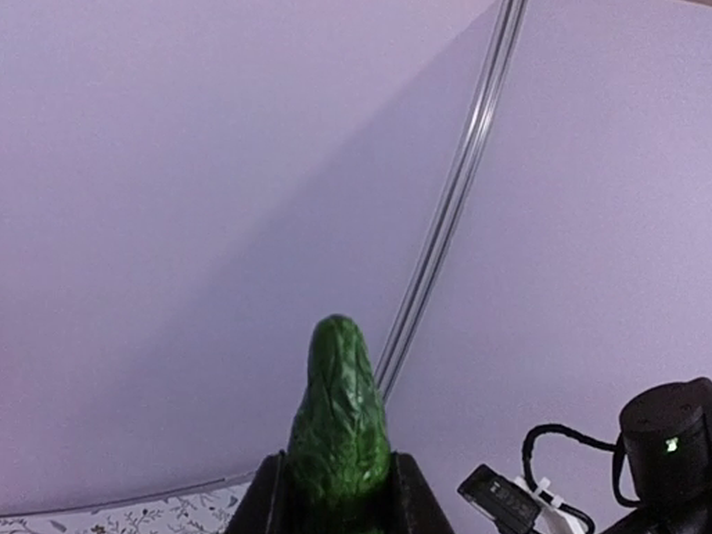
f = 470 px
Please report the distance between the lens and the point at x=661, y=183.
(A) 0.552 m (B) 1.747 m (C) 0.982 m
(A)
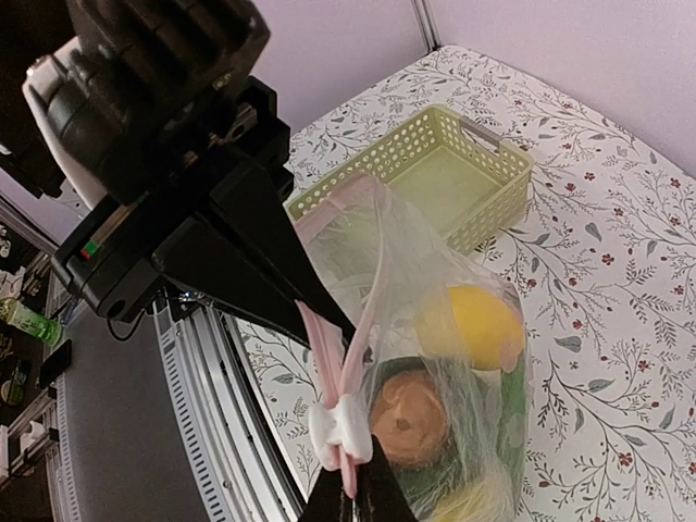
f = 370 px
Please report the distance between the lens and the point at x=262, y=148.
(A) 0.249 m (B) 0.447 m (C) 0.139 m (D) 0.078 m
(C)
